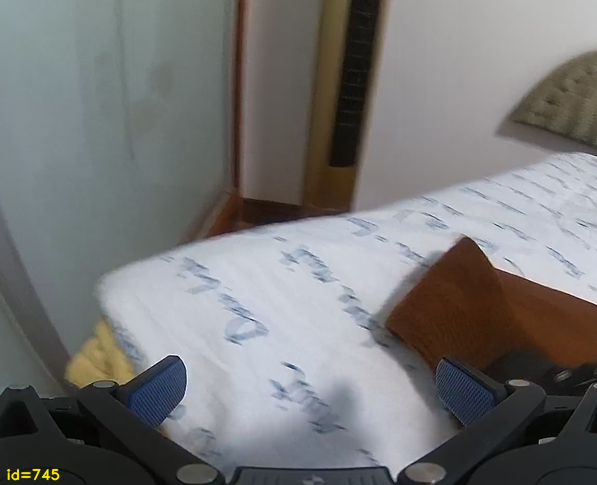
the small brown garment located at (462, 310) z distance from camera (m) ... 0.21
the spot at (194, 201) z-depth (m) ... 0.88
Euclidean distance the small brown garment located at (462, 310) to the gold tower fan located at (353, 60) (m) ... 0.62
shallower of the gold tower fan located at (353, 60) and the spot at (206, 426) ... spot at (206, 426)
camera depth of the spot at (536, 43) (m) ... 0.76
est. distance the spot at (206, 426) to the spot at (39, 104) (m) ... 0.37
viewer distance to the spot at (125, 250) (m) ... 0.59
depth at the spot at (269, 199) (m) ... 1.20
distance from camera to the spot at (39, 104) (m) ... 0.33
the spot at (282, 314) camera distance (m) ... 0.22
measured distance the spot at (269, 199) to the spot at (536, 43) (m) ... 0.90
